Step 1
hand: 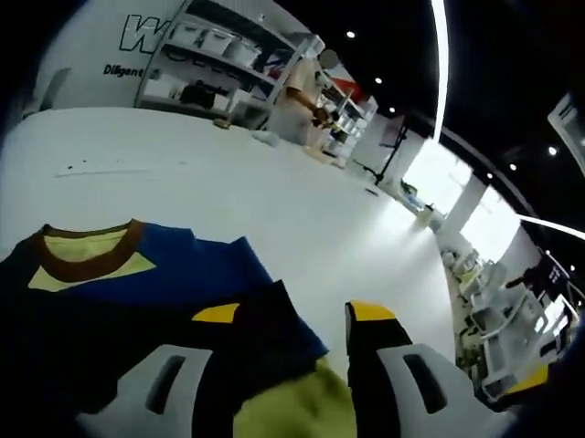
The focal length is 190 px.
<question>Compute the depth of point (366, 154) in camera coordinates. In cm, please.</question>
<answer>From the viewpoint of this photo, point (366, 154) is 481.1 cm away.</answer>
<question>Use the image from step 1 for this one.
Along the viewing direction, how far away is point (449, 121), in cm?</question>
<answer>Looking through the camera, point (449, 121) is about 314.9 cm away.</answer>
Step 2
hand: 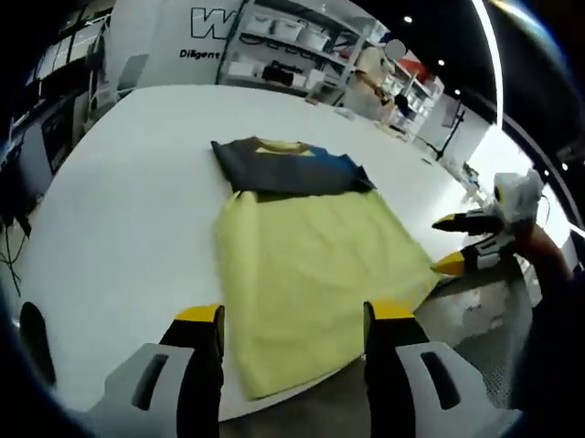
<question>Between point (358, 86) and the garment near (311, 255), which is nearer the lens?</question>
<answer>In the depth comparison of the garment near (311, 255) and point (358, 86), the closer one is the garment near (311, 255).</answer>
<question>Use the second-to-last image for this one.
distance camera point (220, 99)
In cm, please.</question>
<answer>Point (220, 99) is at a depth of 168.7 cm.</answer>
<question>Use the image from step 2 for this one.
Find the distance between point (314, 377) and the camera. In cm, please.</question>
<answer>The camera's distance to point (314, 377) comes out to 13.2 cm.</answer>
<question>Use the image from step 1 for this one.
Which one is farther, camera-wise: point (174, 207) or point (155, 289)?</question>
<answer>Between point (174, 207) and point (155, 289), the one lying at greater depth is point (174, 207).</answer>
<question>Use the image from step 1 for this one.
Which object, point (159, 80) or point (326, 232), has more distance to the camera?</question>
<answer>When point (159, 80) and point (326, 232) are compared by camera distance, the farther is point (159, 80).</answer>
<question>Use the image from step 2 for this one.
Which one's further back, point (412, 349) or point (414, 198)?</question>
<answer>Of the pair point (412, 349) and point (414, 198), the one farther out is point (414, 198).</answer>
